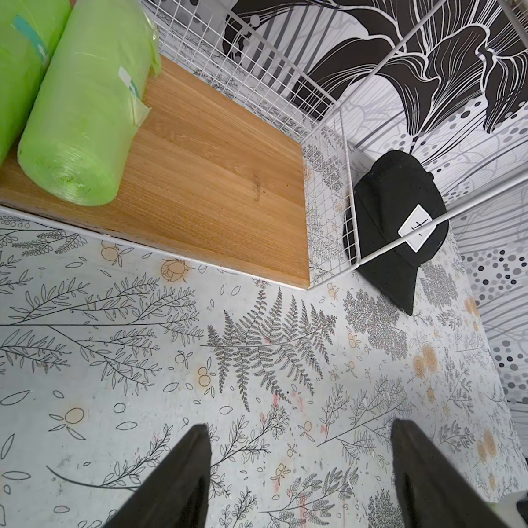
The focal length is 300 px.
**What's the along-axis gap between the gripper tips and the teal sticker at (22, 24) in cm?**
15

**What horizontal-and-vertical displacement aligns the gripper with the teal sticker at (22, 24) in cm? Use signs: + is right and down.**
[-16, -13]

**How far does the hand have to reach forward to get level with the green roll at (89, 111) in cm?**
13

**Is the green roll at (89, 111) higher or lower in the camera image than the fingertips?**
higher

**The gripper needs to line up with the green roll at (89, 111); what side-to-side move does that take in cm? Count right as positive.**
-12

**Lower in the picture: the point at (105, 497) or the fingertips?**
the point at (105, 497)

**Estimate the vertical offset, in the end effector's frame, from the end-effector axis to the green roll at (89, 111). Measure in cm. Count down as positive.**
-9

